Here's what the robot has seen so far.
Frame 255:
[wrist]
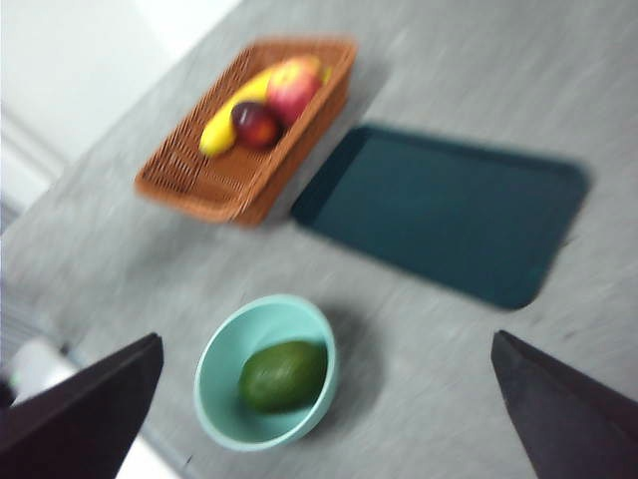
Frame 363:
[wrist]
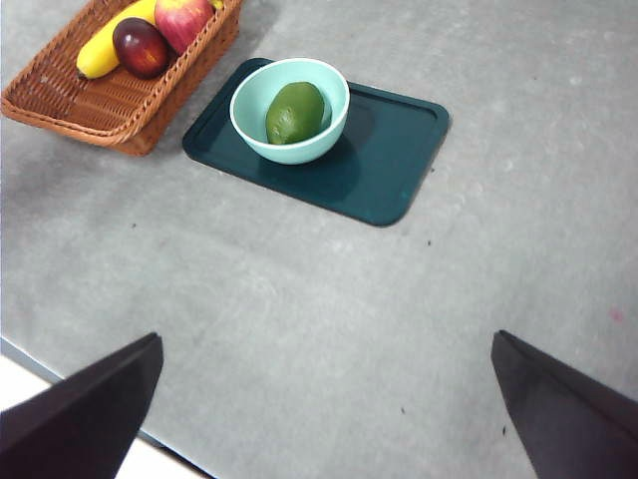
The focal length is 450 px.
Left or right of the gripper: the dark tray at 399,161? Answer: right
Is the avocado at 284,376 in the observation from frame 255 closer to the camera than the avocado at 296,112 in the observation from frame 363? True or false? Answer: True
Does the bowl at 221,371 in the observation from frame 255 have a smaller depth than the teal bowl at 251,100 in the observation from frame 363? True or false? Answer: True
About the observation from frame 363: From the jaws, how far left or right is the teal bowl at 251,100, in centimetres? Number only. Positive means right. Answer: -7.8
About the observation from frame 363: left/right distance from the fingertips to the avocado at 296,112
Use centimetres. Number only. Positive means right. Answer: -3.0
